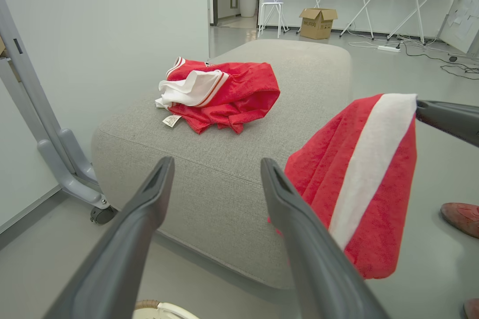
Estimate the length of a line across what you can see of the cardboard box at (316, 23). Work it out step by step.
Actual size ≈ 39.5 cm
Edges: (302, 22), (332, 25)
Size in the image = √((332 − 302)² + (25 − 22)²) = 30 px
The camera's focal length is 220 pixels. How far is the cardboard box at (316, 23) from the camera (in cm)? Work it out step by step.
Distance from the camera = focal length × actual size / size in the image = 220 × 39.5 / 30 = 289.7 cm
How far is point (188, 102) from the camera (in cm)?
41.1
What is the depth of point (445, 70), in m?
1.876
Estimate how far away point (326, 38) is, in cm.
293.4
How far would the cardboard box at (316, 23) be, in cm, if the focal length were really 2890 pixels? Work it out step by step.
Distance from the camera = focal length × actual size / size in the image = 2890 × 39.5 / 30 = 3805.2 cm
